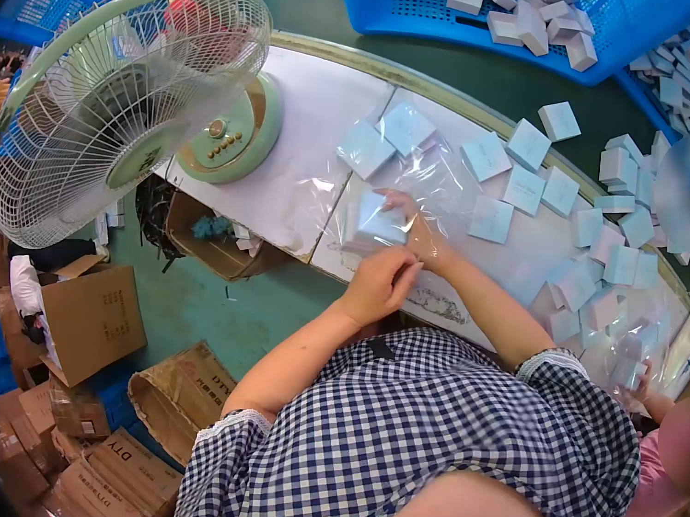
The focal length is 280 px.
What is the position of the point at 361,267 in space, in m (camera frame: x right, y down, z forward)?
(0.021, 0.012, 0.368)

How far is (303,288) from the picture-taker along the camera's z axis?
1388 millimetres

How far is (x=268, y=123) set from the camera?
0.492 m

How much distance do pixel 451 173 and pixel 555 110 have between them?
10.92 inches

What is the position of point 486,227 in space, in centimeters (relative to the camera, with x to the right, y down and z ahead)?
(25.5, -5.4, 46.4)

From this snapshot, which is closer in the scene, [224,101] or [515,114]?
[515,114]

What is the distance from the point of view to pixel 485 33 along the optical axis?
1.302ft

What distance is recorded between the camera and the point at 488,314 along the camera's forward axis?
14.13 inches

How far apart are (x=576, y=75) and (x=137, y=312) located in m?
2.400

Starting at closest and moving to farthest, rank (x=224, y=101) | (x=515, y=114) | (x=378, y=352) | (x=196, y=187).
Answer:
(x=378, y=352)
(x=515, y=114)
(x=224, y=101)
(x=196, y=187)

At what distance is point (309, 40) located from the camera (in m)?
0.491

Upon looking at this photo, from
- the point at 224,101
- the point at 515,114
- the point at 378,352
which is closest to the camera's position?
the point at 378,352

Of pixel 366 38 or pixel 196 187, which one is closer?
pixel 366 38

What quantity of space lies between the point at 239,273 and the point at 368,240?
1.590 ft

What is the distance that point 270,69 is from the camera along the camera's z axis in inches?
19.98

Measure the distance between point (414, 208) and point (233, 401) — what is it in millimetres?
382

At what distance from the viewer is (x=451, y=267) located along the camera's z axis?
382mm

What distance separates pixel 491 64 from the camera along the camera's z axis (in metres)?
0.410

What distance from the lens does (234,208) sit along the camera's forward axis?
0.575 m

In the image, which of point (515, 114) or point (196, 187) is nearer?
point (515, 114)

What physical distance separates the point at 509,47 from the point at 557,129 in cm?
20.2

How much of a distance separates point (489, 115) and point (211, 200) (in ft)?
2.004

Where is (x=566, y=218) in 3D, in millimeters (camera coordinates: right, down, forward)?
(439, -76, 434)
